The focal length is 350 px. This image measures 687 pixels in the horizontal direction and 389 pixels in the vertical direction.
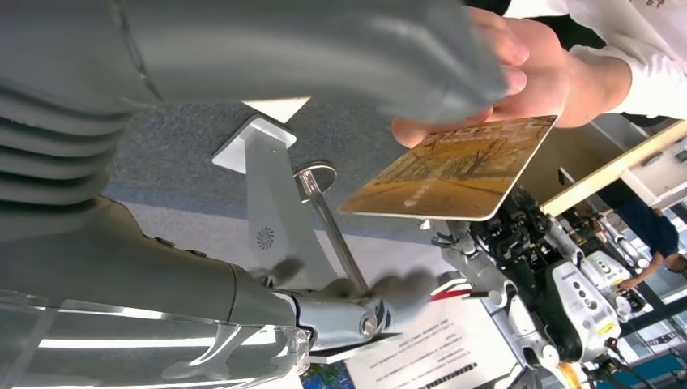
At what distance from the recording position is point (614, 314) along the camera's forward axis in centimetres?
154.6

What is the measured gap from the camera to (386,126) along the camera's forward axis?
204.7 cm

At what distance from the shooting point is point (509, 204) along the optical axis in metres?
1.92

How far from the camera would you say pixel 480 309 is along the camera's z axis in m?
6.79
